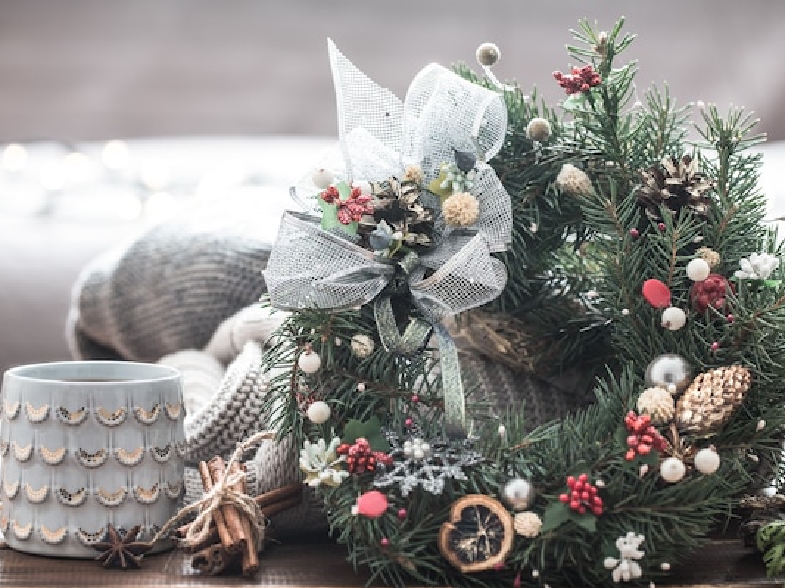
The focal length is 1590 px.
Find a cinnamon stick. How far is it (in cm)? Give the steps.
Location: (251, 548)
Edges: (240, 464), (251, 576)
Size in pixels = √((251 - 240)² + (576 - 464)²) = 113 px
Real size ≈ 5.8 cm
Distance from the camera = focal length × real size / size in pixels = 1590 × 5.8 / 113 = 81.6 cm
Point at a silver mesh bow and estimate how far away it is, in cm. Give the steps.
Location: (388, 156)
Edges: (382, 339), (429, 65)
Size in pixels = √((429 - 382)² + (339 - 65)²) = 278 px
Real size ≈ 14.8 cm
Distance from the camera = focal length × real size / size in pixels = 1590 × 14.8 / 278 = 84.6 cm
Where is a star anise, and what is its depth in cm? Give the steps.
Location: (121, 548)
Edges: (93, 547), (149, 544)
Size in pixels = √((149 - 93)² + (547 - 544)²) = 56 px
Real size ≈ 2.9 cm
Distance from the camera = focal length × real size / size in pixels = 1590 × 2.9 / 56 = 82.3 cm
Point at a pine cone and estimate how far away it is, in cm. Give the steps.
Location: (712, 400)
Edges: (679, 429), (745, 369)
Size in pixels = √((745 - 679)² + (429 - 369)²) = 89 px
Real size ≈ 4.6 cm
Distance from the camera = focal length × real size / size in pixels = 1590 × 4.6 / 89 = 82.2 cm
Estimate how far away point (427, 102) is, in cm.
86.5
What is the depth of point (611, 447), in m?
0.819
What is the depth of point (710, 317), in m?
0.842
